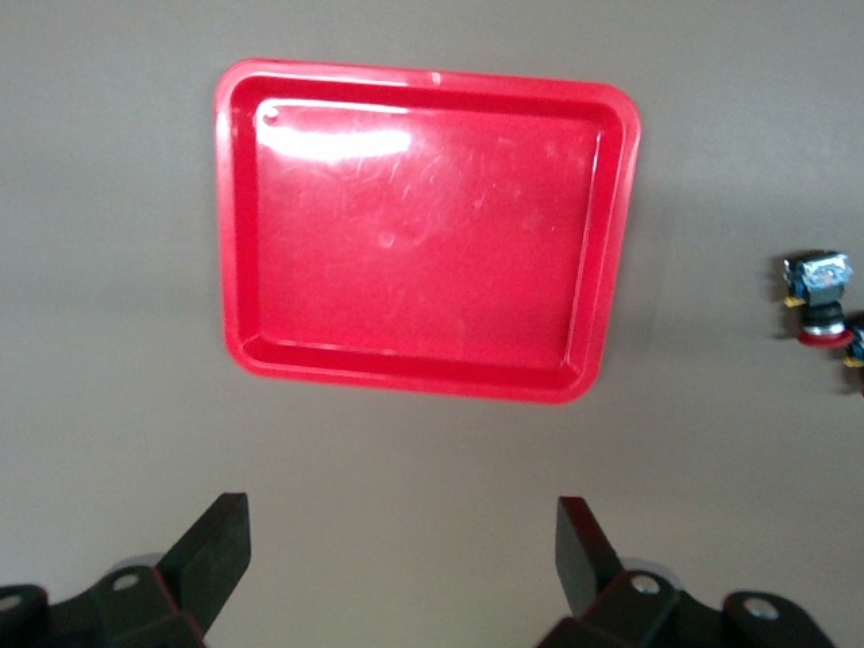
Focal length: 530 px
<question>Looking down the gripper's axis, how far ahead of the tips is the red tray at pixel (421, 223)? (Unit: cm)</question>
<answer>30.0 centimeters</answer>
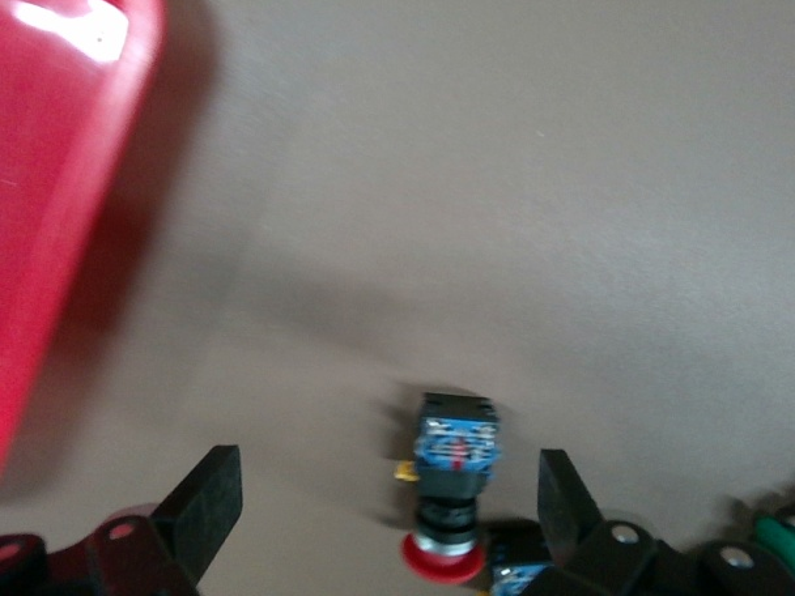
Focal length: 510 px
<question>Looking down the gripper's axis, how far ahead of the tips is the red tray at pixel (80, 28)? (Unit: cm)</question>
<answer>5.5 centimeters</answer>
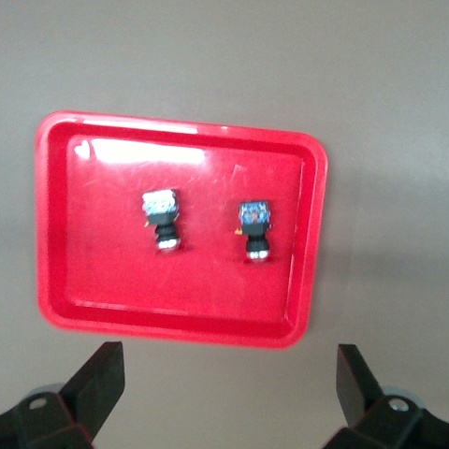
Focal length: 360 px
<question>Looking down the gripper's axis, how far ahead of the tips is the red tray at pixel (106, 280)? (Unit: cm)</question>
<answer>29.7 centimeters</answer>
